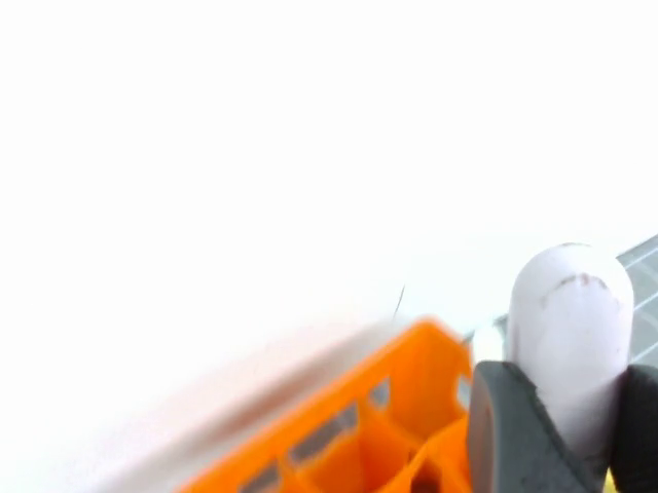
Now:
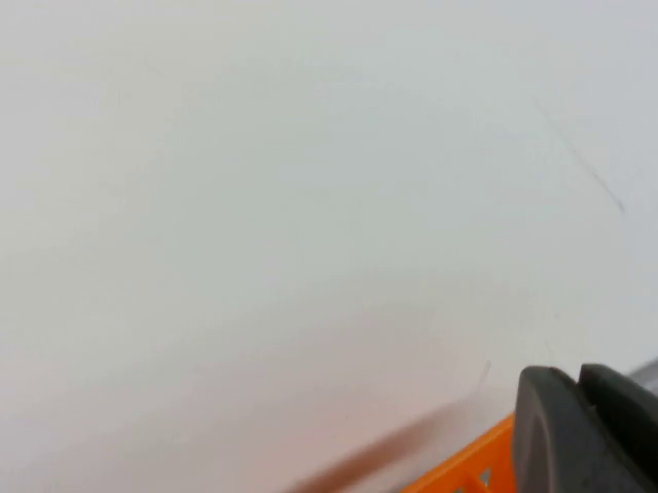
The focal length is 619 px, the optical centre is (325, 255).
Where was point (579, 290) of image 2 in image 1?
[494, 214]
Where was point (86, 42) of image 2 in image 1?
out of view
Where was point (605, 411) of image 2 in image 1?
on the gripper
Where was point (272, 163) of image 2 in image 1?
[160, 126]
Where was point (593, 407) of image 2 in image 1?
on the gripper
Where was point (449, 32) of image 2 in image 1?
out of view
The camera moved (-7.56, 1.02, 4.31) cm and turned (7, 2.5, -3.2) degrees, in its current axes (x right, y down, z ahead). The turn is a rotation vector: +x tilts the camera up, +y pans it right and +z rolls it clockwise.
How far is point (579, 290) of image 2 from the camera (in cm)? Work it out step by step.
Same point in image 1: (494, 214)
Lens distortion: small
With the camera's turn undone = (494, 214) rotated by (-7, -2.5, 3.2) degrees = (465, 298)
Disparity in x = 465 - 579 = -114 px
Pixels from centre = 465 - 325 = 140 px
Depth = (focal length * move right - pixels from centre * move ahead) / disparity = (619 * (-7.56) - 140 * 4.31) / (-114) = (-4679.64 - 603.4) / (-114) = -5283.04 / (-114) = 46.3 cm
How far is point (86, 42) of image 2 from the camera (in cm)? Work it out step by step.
Same point in image 1: out of view, so can't triangulate
Estimated depth ~ 23.5 cm
